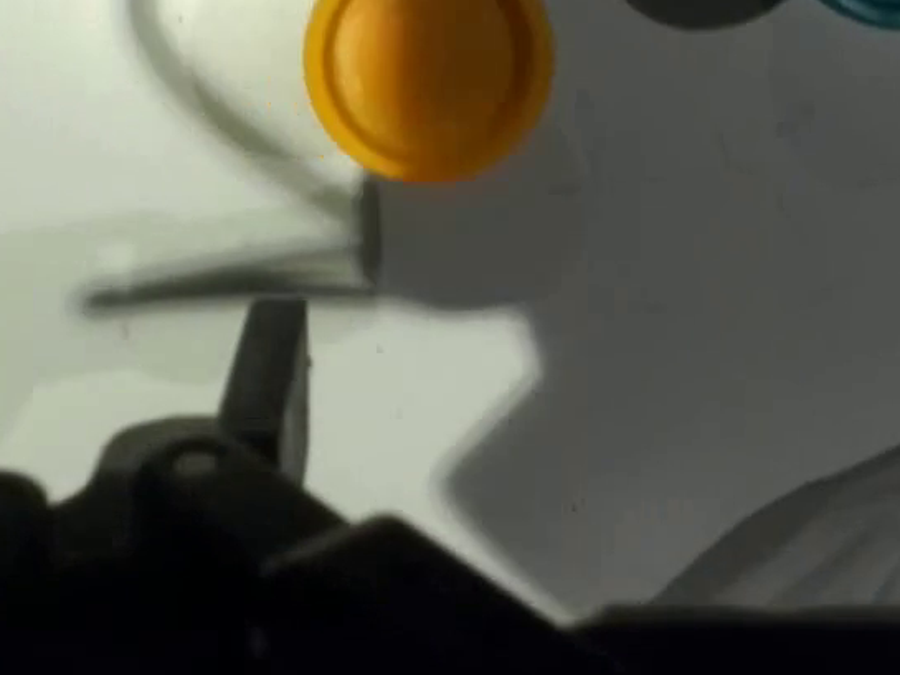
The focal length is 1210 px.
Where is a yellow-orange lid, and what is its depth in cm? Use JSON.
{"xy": [428, 55], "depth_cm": 24.7}
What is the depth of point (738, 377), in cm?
32.0
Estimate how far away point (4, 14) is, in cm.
29.6
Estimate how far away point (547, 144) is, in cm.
30.5
